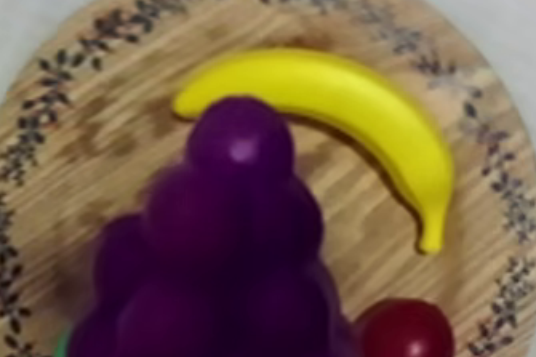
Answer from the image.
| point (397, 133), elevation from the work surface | 0.037 m |
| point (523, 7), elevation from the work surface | 0.000 m |
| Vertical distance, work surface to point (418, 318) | 0.038 m |
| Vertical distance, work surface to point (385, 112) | 0.038 m |
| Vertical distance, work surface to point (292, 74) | 0.038 m |
